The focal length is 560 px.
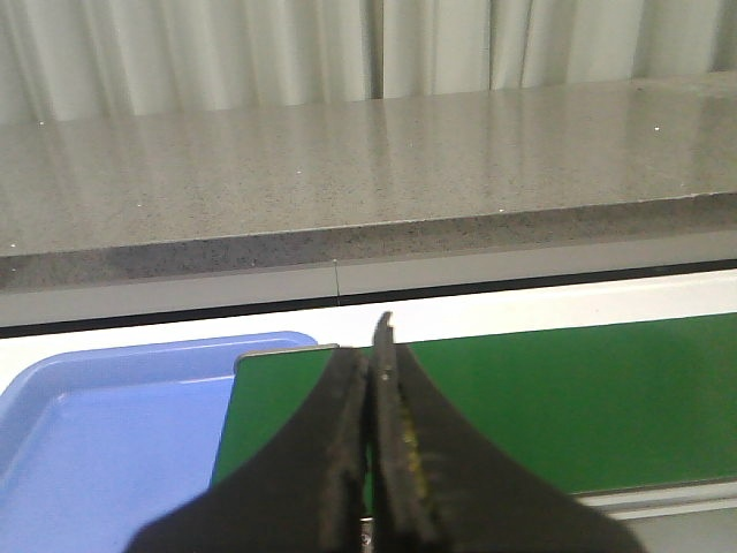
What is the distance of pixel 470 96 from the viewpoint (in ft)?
3.658

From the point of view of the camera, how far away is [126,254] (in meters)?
0.568

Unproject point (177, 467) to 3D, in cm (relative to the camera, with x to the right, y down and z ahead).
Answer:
(-14.3, 16.2, 42.6)

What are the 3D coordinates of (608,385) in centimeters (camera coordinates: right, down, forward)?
(15.9, 9.0, 37.9)

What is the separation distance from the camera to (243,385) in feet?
1.323

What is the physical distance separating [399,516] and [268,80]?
1119mm

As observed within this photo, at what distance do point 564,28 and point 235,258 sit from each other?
87.8 centimetres

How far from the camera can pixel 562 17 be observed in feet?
3.639

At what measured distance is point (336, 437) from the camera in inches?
3.17

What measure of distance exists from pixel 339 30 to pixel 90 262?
691 mm

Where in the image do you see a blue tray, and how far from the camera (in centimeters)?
(104, 415), 48.3 centimeters

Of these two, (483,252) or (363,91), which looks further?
(363,91)

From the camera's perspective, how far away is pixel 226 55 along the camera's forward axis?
107.0cm

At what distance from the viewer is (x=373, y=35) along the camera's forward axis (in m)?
1.094

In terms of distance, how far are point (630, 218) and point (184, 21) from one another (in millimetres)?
849

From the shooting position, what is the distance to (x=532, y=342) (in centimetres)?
42.5

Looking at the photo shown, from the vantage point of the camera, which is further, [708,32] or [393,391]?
[708,32]

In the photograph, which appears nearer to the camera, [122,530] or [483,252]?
[122,530]
